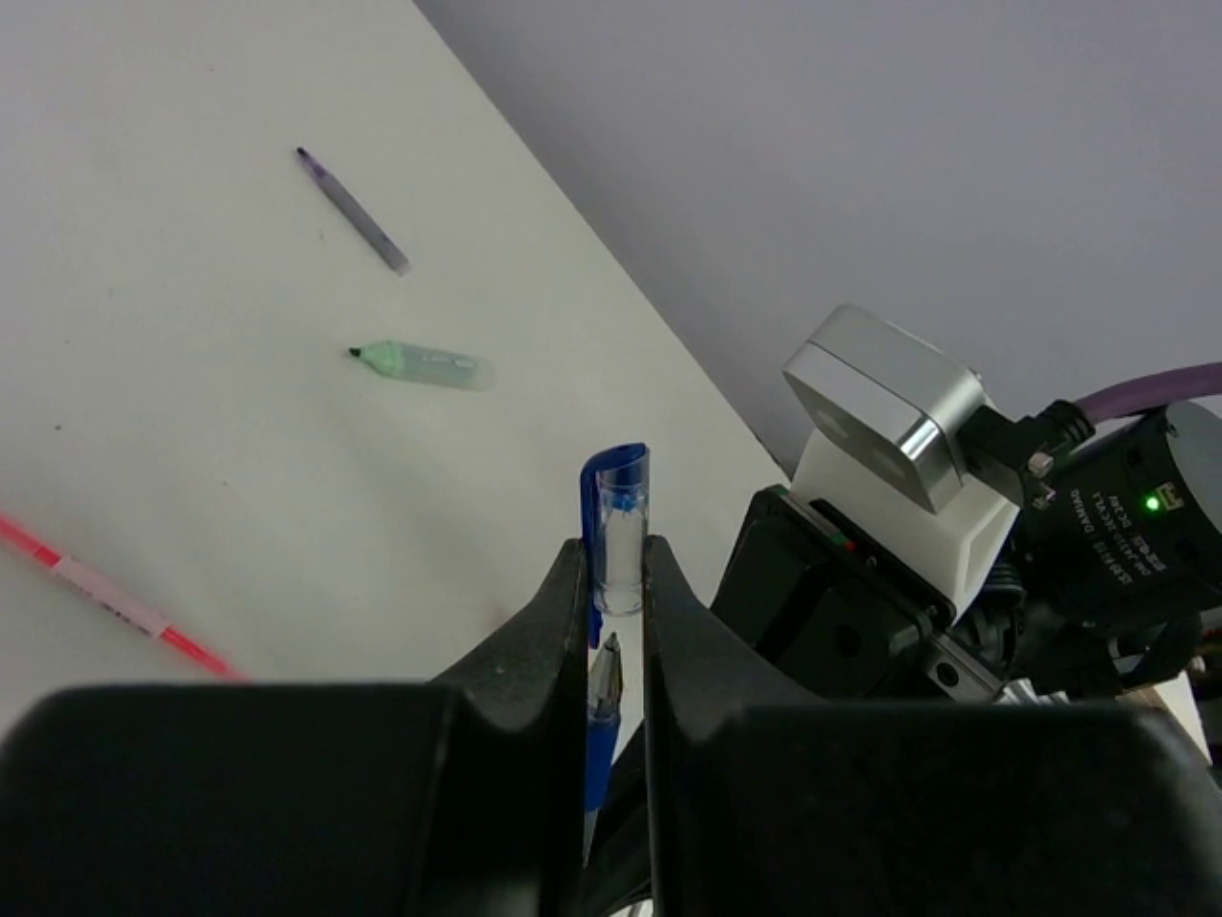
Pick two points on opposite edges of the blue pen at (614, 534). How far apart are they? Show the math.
Actual span ≈ 3.1 cm
Opposite edges: (614, 447), (614, 614)
Span in pixels = 614 - 447 = 167 px
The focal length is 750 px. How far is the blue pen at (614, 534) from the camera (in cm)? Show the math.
Distance from the camera = focal length · actual span / span in pixels = 750 · 3.1 / 167 = 13.9 cm
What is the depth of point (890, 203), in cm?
66.0
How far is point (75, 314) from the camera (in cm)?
35.3
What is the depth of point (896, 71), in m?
0.610
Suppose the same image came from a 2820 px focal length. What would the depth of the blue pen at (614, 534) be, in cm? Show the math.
Distance from the camera = focal length · actual span / span in pixels = 2820 · 3.1 / 167 = 52.3 cm
